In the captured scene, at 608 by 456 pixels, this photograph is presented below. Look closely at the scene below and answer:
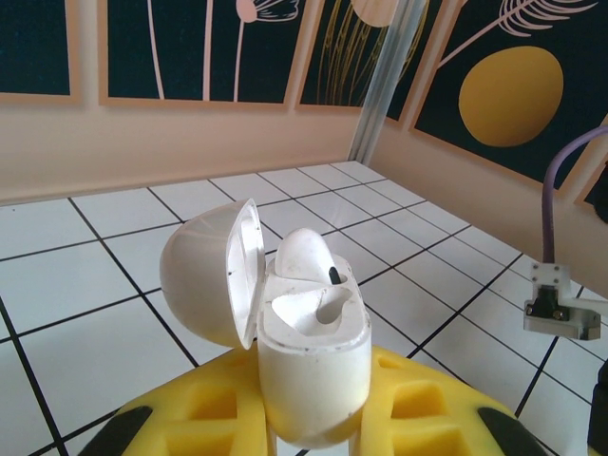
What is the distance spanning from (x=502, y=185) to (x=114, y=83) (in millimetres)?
685

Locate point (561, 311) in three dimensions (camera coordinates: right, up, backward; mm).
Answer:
(183, -57, -261)

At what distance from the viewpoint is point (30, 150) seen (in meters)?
0.446

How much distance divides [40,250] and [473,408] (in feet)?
1.388

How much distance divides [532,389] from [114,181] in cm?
57.5

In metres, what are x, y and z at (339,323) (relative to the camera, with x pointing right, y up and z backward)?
(0.007, -0.017, -0.068)

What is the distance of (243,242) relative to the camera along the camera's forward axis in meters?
0.077

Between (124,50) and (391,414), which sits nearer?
(391,414)

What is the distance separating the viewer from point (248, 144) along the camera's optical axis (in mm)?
680

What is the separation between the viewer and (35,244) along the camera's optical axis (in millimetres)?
375

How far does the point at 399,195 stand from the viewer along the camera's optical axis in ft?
2.472

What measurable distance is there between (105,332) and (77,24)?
1.129 feet

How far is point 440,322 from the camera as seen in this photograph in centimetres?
43.2

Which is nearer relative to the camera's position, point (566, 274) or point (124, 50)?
point (566, 274)

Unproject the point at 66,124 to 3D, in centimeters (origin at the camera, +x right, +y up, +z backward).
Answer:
(-29.0, 12.9, -45.7)

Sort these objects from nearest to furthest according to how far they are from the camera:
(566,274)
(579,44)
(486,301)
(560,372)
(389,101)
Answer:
(566,274), (560,372), (486,301), (579,44), (389,101)

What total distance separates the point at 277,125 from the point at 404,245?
0.325 m

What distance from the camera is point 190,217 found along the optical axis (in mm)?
490

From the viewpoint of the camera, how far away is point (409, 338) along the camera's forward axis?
1.302 ft

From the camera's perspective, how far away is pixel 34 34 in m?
0.394

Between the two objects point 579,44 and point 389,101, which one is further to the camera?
point 389,101

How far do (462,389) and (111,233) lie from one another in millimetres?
432

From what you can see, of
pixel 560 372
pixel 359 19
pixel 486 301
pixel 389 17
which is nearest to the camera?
pixel 560 372
